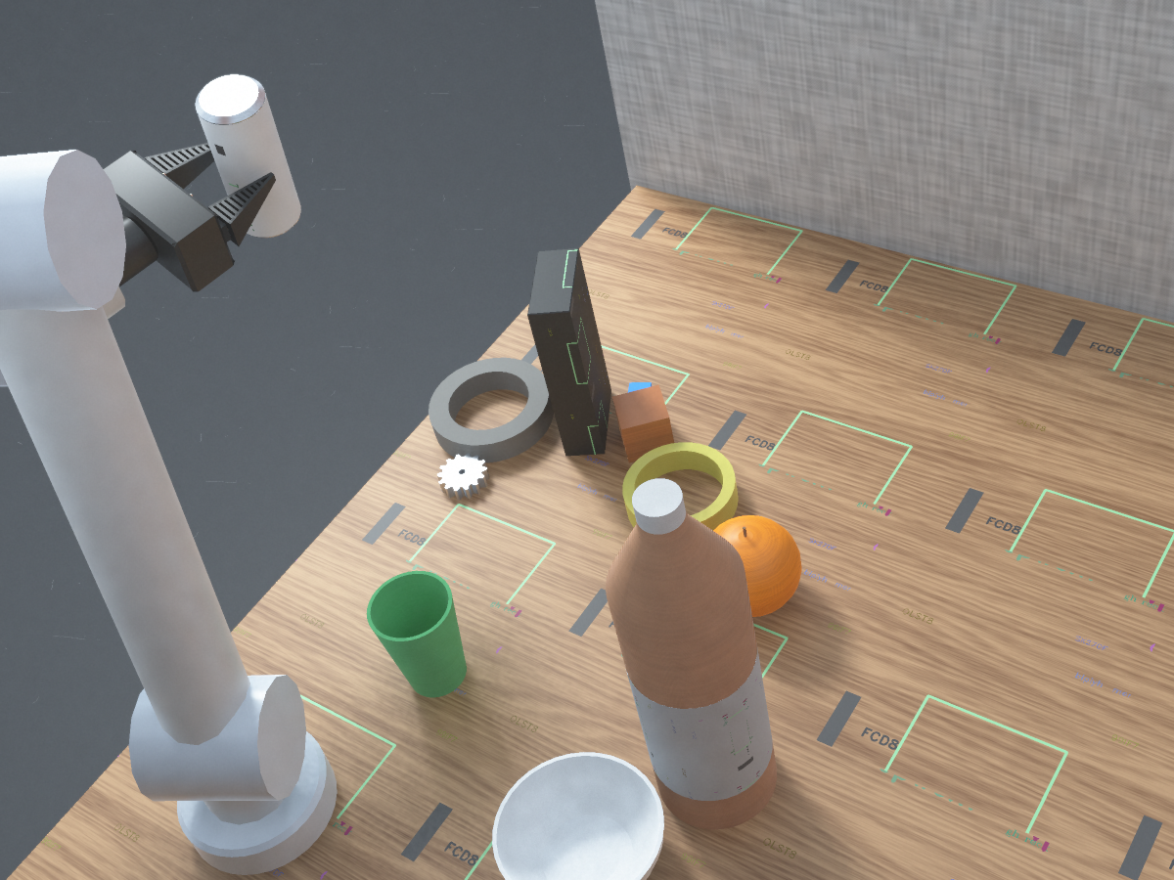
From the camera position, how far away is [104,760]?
225.3cm

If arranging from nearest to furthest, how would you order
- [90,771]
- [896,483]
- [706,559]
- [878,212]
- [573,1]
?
[706,559] < [896,483] < [878,212] < [90,771] < [573,1]

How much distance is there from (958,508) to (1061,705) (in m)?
0.20

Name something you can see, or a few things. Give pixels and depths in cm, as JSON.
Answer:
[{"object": "can", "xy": [248, 149], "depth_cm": 114.6}]

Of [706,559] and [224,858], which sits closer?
[706,559]

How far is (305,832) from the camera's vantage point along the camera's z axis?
43.63 inches

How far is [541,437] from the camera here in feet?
4.52

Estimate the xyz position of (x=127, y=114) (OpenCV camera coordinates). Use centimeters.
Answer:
(-108.0, -76.5, 354.0)

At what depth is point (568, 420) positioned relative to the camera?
132.1 cm

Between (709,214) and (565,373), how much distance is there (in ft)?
1.19

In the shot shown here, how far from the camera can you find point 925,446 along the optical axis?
128.9 cm

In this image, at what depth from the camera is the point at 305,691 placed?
48.21 inches

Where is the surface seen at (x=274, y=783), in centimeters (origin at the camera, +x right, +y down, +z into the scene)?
(-21.9, 24.1, 105.7)

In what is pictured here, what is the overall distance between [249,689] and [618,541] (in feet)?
1.16

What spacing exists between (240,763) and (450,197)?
7.130 ft

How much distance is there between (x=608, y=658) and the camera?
1.19 meters

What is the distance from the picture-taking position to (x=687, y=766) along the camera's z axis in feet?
3.34

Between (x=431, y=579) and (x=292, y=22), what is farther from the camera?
(x=292, y=22)
